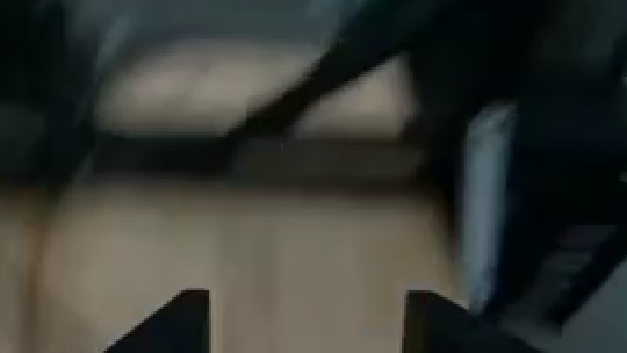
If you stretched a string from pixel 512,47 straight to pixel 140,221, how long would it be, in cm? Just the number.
30.8
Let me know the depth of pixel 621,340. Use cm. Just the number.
142.8
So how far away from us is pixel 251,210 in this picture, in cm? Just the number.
61.9
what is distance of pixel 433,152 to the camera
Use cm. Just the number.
66.4
